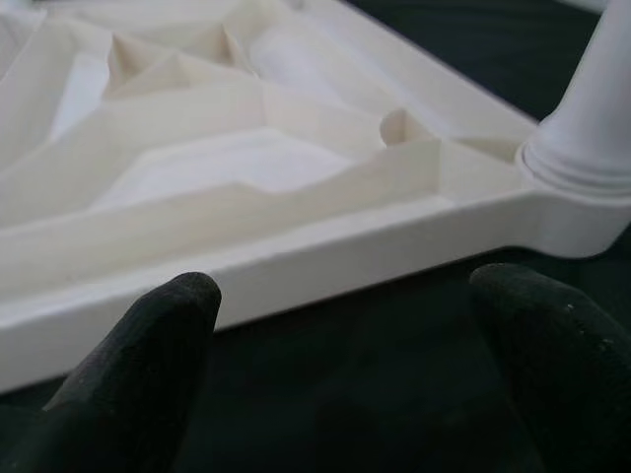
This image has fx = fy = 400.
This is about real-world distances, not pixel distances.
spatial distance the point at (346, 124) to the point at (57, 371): 7.3 inches
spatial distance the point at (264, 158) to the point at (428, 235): 5.1 inches
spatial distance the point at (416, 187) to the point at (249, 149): 4.6 inches
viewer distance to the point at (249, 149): 10.5 inches
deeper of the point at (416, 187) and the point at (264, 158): the point at (264, 158)
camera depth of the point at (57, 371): 6.0 inches
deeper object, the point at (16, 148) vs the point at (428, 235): the point at (16, 148)
